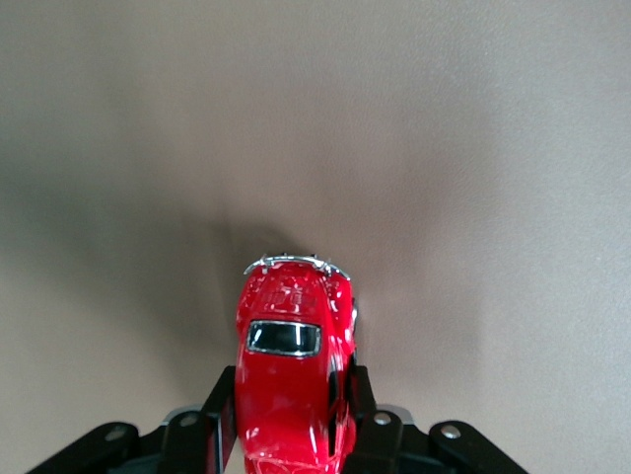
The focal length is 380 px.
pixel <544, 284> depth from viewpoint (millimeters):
132
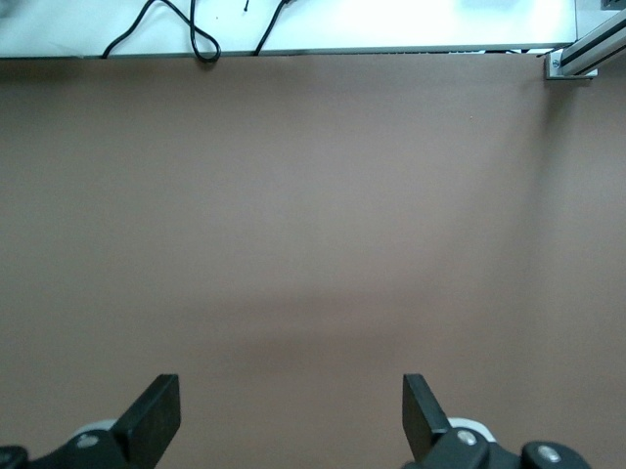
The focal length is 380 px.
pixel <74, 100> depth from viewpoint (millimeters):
560
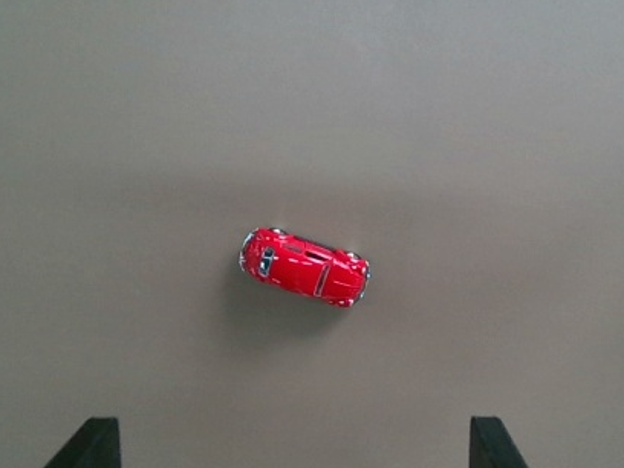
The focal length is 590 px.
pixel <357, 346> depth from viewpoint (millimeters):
549
